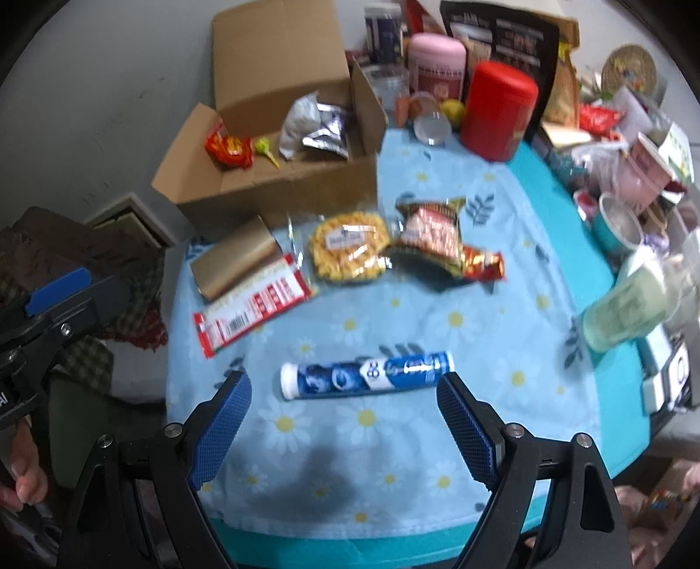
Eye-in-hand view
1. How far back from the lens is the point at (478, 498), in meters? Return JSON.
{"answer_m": 0.171}
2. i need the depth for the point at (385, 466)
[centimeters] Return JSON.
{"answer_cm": 19.8}
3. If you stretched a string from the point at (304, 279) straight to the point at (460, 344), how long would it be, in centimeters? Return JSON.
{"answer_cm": 16.9}
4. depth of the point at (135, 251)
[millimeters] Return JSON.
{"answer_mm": 694}
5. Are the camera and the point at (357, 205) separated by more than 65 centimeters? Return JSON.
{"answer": false}
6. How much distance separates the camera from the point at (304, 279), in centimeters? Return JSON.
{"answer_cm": 27.7}
